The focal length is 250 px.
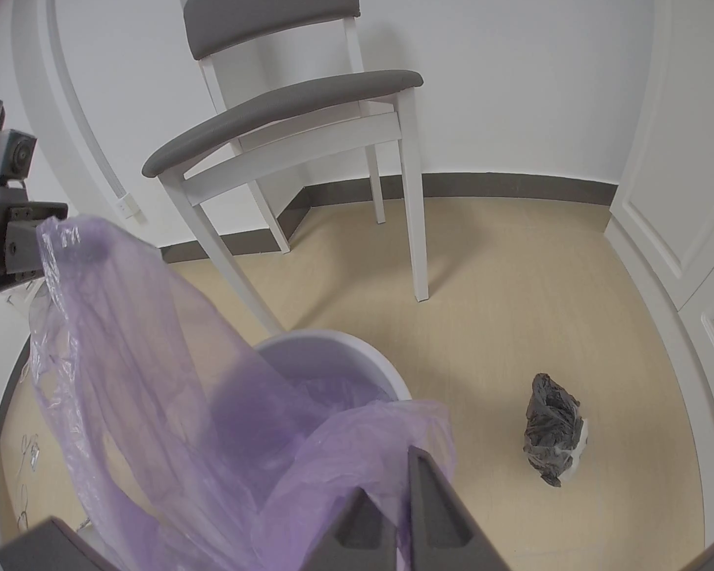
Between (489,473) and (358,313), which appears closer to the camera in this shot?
(489,473)

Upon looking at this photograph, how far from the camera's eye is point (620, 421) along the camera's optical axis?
25.7 cm

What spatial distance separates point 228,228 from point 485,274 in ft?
2.69

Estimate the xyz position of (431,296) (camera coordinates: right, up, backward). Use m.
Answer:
(0.172, -0.023, -0.572)

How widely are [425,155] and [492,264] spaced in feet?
1.50

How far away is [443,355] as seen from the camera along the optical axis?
1.506ft

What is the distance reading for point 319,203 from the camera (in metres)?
1.03

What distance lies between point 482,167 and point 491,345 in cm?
64.4

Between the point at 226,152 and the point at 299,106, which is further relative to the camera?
the point at 226,152

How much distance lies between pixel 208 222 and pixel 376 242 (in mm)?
489

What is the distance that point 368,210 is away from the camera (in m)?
0.92

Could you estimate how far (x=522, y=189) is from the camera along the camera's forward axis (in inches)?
30.39

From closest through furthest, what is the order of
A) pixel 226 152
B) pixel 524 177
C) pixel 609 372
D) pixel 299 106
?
1. pixel 299 106
2. pixel 609 372
3. pixel 226 152
4. pixel 524 177

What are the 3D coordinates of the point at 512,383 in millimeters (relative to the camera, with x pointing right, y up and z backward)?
(277, -173, -380)

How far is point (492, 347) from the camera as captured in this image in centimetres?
44.1

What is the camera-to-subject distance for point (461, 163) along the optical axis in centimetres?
78.7

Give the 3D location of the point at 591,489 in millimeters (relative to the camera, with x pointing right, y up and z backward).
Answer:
(357, -313, -209)

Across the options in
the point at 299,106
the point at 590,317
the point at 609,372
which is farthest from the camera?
the point at 590,317

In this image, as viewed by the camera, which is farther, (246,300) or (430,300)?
(430,300)

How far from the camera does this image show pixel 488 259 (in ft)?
2.01

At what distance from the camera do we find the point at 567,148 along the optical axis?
0.62m

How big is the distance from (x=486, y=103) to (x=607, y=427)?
88.7 centimetres

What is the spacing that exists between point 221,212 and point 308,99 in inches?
26.22
